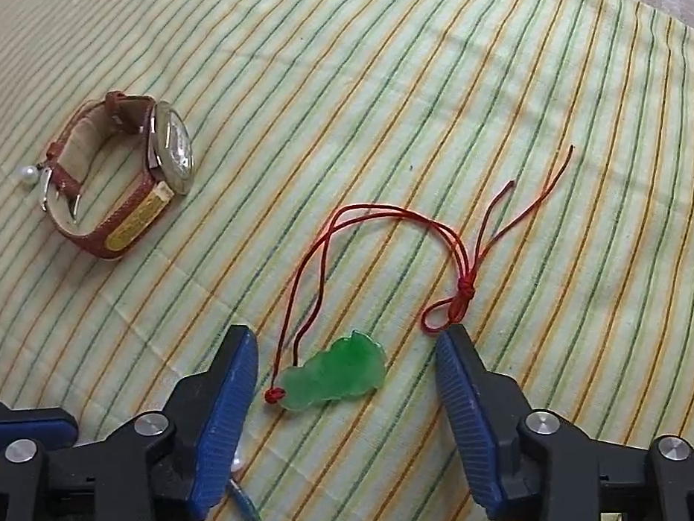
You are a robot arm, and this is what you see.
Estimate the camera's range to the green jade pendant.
~117 millimeters
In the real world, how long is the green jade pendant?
~31 millimeters
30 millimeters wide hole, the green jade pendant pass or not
yes
